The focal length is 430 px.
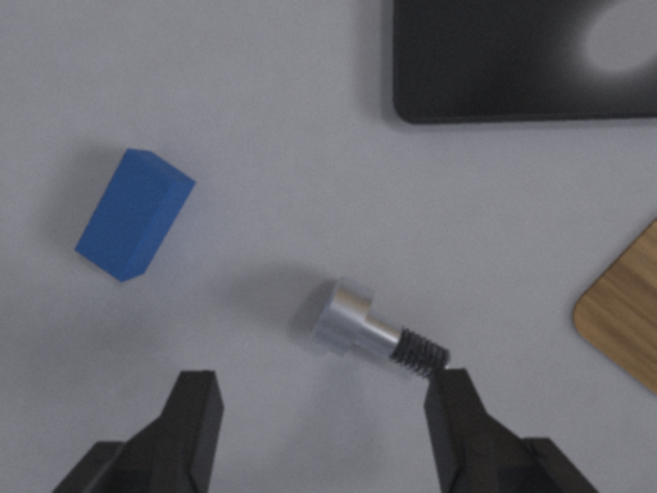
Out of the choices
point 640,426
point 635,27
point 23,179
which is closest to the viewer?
point 635,27

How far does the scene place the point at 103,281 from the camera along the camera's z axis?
209mm

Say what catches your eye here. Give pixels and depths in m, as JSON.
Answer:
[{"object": "block", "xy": [134, 215], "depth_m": 0.179}, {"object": "bolt", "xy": [374, 331], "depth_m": 0.171}, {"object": "phone", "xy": [524, 60], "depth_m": 0.161}]

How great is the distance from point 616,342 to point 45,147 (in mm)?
266

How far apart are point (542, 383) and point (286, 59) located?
0.577ft

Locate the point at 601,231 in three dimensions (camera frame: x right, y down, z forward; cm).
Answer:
(11.0, -0.6, 17.6)

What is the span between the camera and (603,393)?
0.608 feet

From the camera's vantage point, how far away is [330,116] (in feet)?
0.600

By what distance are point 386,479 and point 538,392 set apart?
3.17 inches

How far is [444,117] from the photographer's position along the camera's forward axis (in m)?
0.167

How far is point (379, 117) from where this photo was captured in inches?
7.10

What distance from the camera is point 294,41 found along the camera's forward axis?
180 millimetres

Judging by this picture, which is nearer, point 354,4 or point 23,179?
point 354,4

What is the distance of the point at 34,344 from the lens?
0.219 meters

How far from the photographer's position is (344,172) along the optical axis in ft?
0.609

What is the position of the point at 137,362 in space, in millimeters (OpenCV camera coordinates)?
(-93, 57, 213)

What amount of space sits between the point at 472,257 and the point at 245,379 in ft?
0.389

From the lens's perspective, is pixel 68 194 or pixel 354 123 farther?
pixel 68 194
